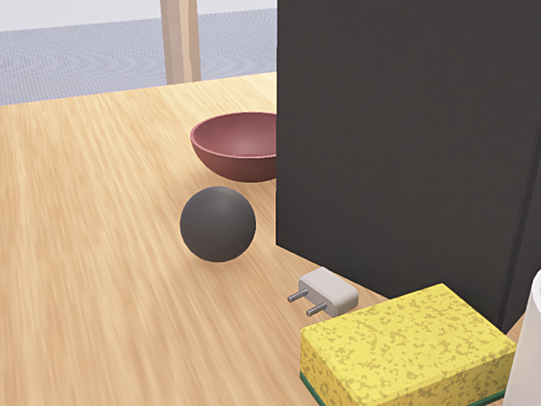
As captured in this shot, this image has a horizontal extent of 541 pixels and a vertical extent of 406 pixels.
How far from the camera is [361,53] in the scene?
0.375 meters

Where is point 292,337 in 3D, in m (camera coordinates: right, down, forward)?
(0.014, 0.086, 0.397)

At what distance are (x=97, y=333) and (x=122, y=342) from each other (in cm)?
2.0

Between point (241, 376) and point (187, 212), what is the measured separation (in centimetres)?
13.2

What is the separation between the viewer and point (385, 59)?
0.365m

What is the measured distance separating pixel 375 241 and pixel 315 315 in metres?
0.064

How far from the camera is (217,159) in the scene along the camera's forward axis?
1.805ft

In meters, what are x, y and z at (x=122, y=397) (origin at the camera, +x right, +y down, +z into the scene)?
(-0.084, 0.110, 0.353)

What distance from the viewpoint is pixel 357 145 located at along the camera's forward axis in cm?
40.2

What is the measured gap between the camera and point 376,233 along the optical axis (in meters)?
0.418

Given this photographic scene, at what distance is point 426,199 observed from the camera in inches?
15.01

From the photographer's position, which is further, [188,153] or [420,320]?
[188,153]

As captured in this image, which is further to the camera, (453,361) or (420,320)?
(420,320)

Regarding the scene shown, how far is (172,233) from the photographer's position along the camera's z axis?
50.9cm

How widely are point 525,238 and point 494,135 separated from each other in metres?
0.066

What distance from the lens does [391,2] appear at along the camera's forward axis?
34.9 centimetres

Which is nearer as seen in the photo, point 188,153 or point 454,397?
point 454,397
